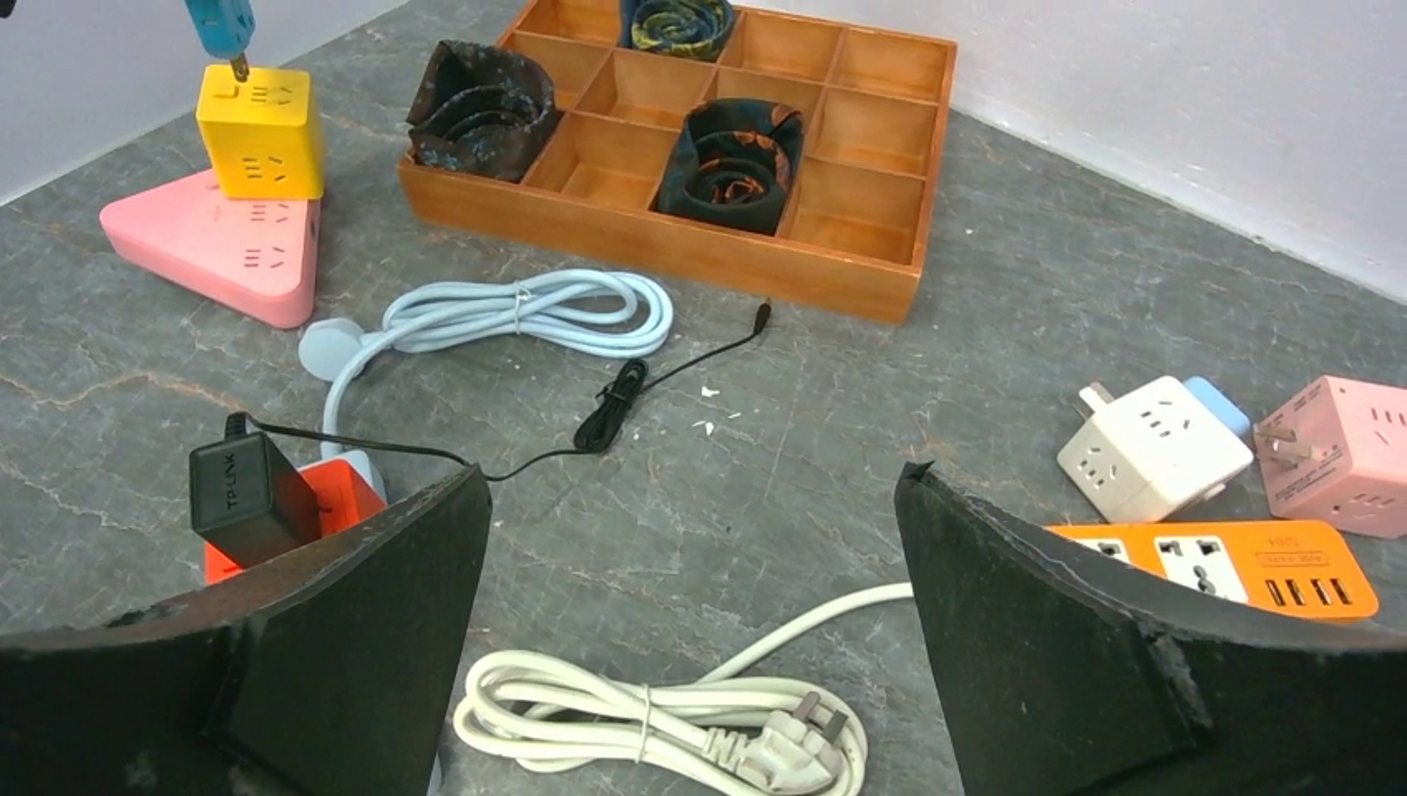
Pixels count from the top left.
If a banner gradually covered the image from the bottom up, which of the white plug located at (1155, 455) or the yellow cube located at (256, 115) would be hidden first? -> The white plug.
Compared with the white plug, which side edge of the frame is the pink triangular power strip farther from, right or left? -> Right.
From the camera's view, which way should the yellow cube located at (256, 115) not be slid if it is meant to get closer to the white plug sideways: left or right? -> Left.
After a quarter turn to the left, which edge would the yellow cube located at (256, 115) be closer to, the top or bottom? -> Bottom.
